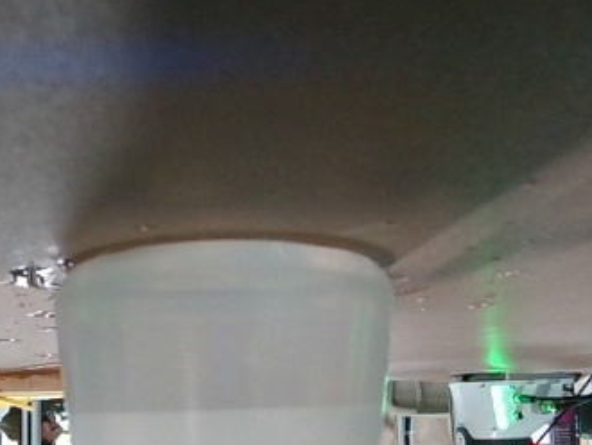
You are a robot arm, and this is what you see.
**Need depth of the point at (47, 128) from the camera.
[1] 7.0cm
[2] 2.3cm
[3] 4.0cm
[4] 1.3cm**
1

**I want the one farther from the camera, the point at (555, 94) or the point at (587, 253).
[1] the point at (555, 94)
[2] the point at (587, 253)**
2

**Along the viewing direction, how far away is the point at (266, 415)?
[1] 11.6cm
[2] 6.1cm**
1

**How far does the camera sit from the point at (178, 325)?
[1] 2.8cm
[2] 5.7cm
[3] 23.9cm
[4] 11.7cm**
4

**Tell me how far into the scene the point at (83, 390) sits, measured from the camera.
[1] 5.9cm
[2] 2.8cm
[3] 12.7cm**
3

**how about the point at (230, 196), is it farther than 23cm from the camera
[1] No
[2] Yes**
1

